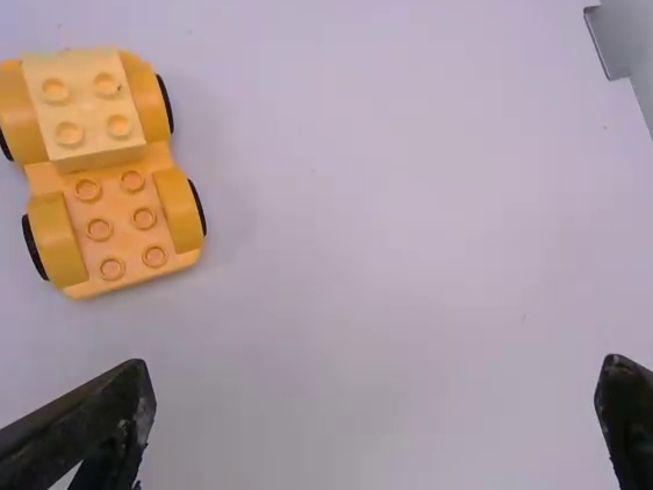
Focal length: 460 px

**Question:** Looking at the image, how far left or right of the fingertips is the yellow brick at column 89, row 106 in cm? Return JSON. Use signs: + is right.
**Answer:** {"right_cm": -10.4}

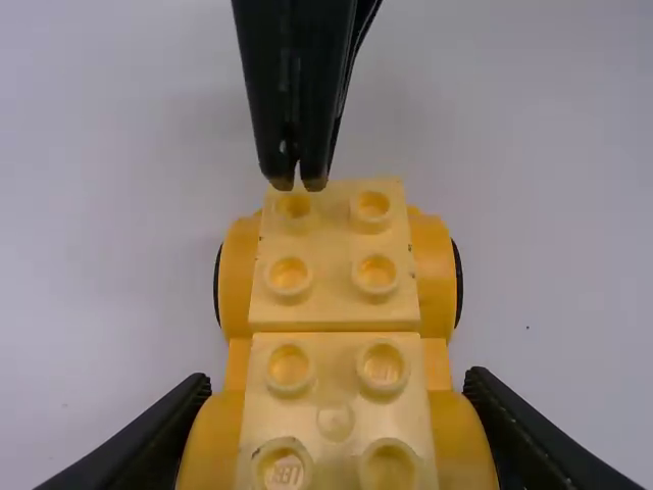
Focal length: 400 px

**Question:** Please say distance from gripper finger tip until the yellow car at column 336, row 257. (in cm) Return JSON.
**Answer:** {"estimate_cm": 3.6}

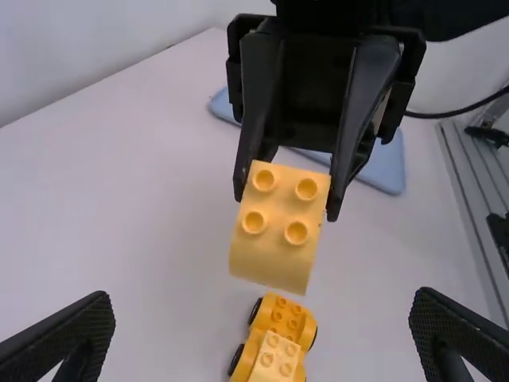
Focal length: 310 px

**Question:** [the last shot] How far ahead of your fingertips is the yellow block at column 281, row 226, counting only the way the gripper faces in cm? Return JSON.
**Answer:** {"estimate_cm": 2.6}

